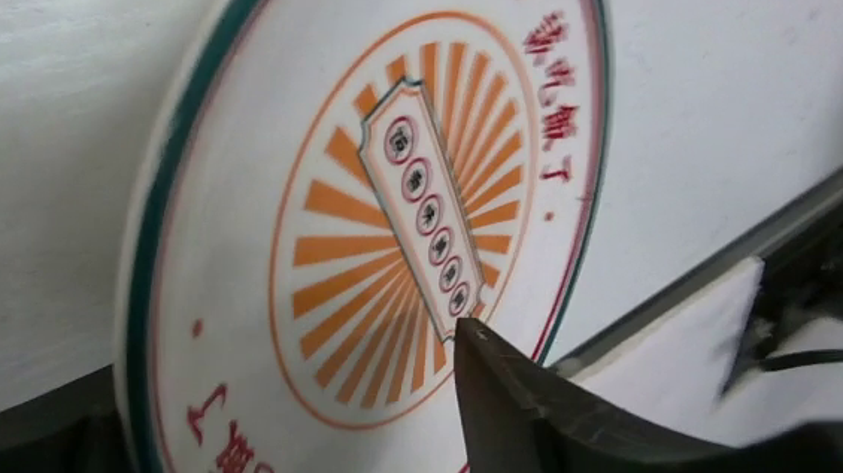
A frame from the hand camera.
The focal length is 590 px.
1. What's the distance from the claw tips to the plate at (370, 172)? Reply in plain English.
The separation between the fingertips and the plate measures 4.1 centimeters.
